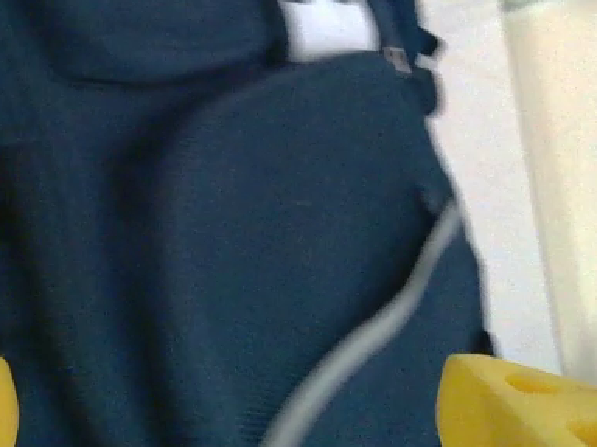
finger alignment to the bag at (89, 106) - 1.4 inches left, 0.6 inches up
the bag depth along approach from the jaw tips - 3.2 inches
